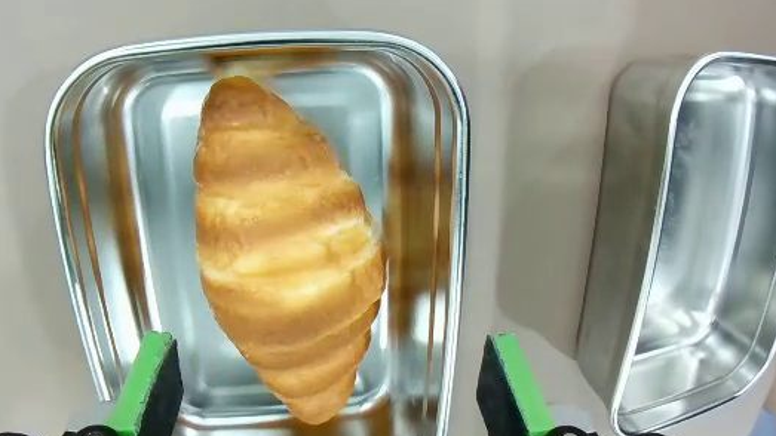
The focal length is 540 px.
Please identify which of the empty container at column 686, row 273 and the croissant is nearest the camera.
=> Of the empty container at column 686, row 273 and the croissant, nearest the camera position is the croissant.
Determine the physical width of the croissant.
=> Side to side, the width of the croissant is about 6.5 centimeters.
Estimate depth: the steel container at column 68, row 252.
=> The steel container at column 68, row 252 is at a depth of 15.5 centimeters.
